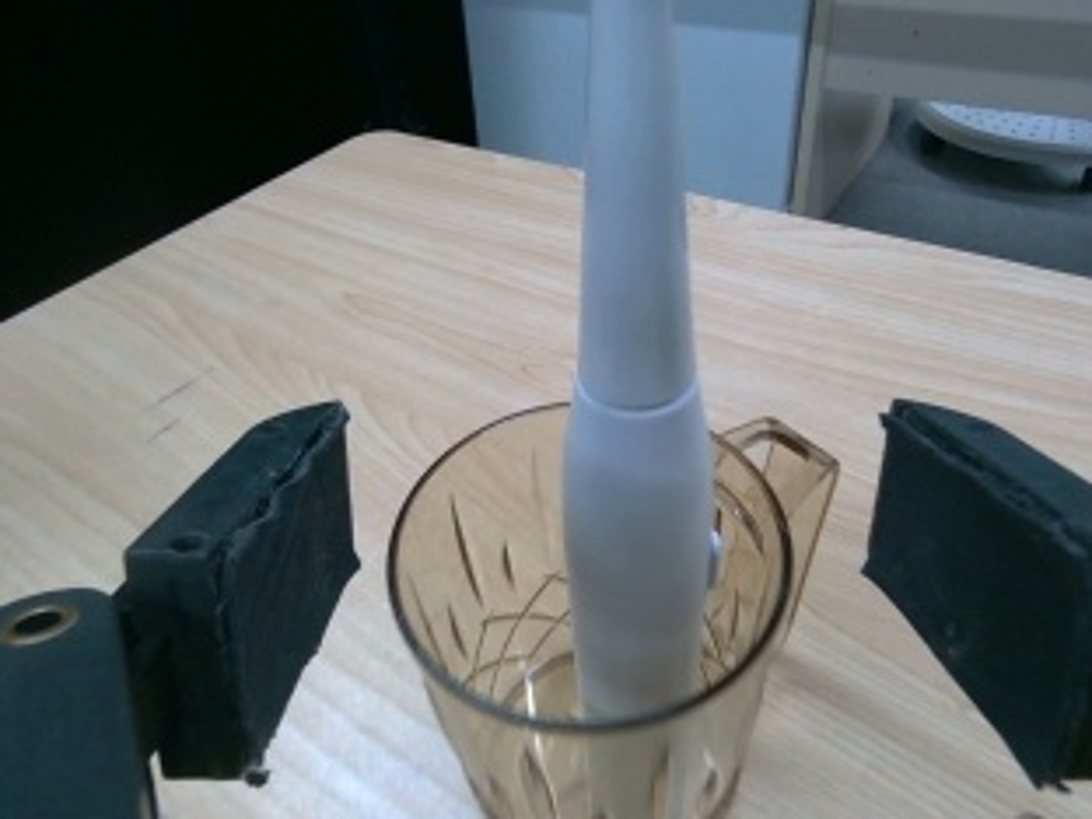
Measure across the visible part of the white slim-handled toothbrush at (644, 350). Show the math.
Actual span ≈ 1.5 cm
Opposite edges: (579, 350), (694, 350)
Span in the image = 694 - 579 = 115 px
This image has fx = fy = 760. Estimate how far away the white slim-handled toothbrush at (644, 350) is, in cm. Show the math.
Distance from the camera = focal length · actual span / span in the image = 760 · 1.5 / 115 = 9.9 cm
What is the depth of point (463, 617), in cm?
18.2
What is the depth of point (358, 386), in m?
0.347
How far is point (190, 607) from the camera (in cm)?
6.4
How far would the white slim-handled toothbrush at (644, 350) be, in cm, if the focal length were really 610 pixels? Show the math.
Distance from the camera = focal length · actual span / span in the image = 610 · 1.5 / 115 = 8.0 cm
